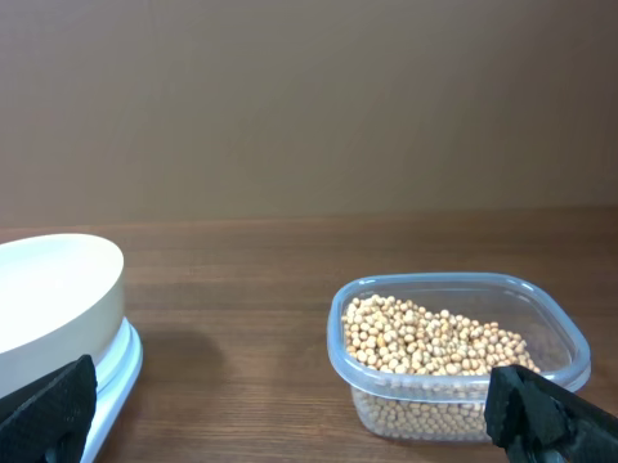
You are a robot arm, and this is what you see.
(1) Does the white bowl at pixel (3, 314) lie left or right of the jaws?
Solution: left
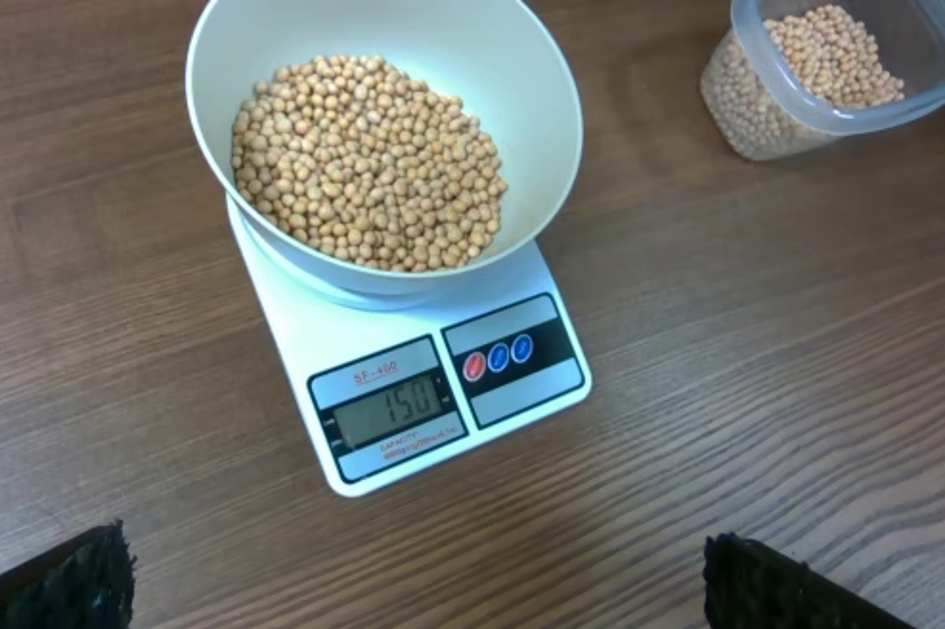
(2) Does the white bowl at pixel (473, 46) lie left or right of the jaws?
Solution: right
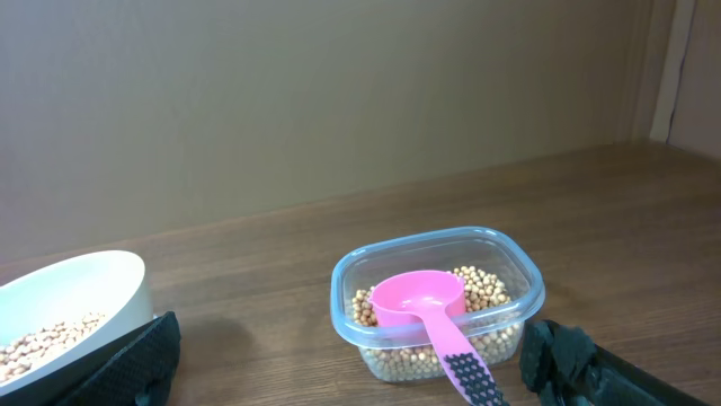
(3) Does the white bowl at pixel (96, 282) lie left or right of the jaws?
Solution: left
